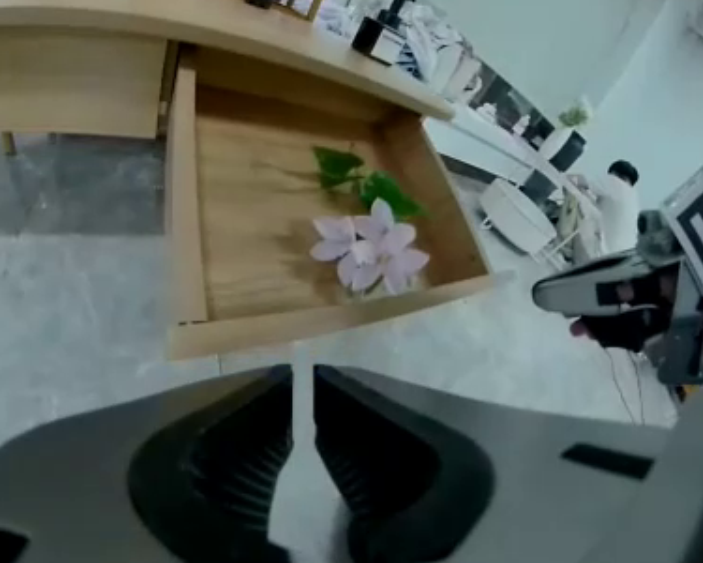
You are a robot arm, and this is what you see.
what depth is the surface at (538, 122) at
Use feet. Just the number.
6.5

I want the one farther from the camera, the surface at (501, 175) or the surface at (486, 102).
surface at (501, 175)

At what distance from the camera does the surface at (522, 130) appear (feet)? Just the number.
6.3

